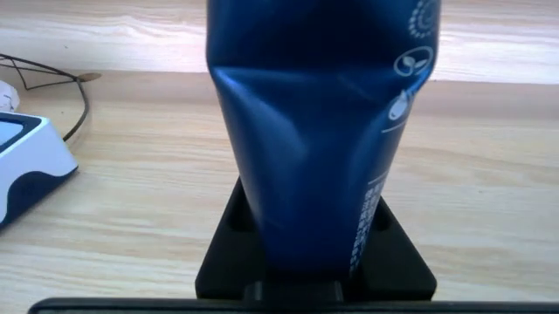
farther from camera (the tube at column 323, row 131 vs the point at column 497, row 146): The point at column 497, row 146.
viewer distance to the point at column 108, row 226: 262 mm.
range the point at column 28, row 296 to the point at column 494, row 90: 647 mm.
